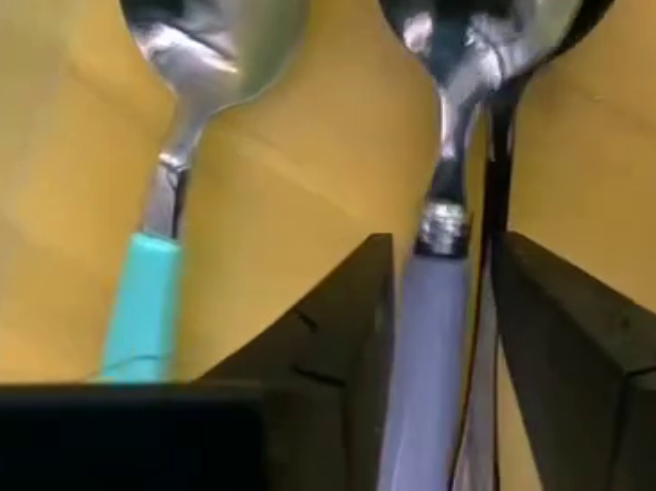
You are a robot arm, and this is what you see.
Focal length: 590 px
Would sliding the teal-handled spoon located at (189, 43) leftward in the image start closing the horizontal gap to the pale-handled spoon located at (447, 60)? no
If the teal-handled spoon located at (189, 43) had been mistakenly moved to exactly where the pale-handled spoon located at (447, 60) is, which way would it need to go back in the image, right or left? left
